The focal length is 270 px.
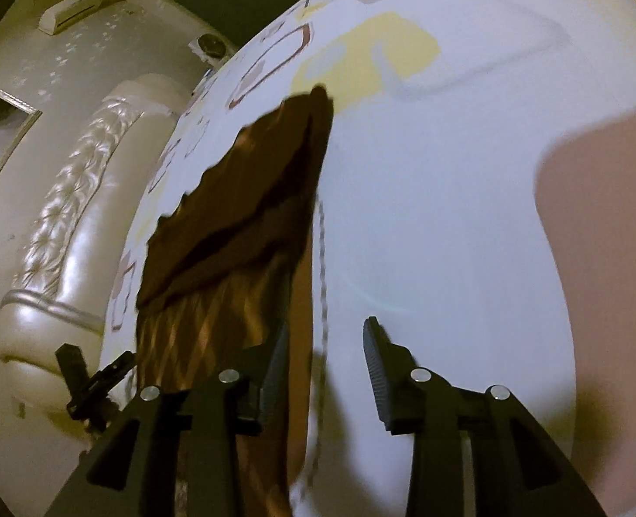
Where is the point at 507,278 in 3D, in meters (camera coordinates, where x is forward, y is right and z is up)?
(0.085, 0.074, -0.008)

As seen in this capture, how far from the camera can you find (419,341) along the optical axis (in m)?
0.10

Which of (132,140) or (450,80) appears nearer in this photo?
(450,80)

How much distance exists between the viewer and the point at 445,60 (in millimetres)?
141

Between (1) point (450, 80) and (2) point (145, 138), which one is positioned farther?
(2) point (145, 138)

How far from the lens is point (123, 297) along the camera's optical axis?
647 mm

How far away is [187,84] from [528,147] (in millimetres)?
2306

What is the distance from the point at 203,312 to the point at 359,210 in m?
0.16

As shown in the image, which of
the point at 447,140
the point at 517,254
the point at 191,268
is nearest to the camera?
the point at 517,254

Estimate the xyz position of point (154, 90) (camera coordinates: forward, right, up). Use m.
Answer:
(1.218, -1.046, 1.058)

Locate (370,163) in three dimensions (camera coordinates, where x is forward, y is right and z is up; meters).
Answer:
(0.157, 0.032, 0.059)

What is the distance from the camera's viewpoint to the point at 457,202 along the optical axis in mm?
110

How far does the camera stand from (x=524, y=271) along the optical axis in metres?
0.08

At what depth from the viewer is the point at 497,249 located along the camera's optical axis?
92mm

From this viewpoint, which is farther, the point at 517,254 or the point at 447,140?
the point at 447,140

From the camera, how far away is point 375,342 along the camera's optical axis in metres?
0.10

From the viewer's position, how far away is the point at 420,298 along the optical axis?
0.357ft

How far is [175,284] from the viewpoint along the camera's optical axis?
0.27 metres

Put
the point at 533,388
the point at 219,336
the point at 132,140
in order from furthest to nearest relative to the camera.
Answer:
the point at 132,140
the point at 219,336
the point at 533,388

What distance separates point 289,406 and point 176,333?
0.18m

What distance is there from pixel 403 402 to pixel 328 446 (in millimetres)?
70

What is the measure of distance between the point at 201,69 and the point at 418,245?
2.62 metres

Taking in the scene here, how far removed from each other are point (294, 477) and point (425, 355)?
101 mm
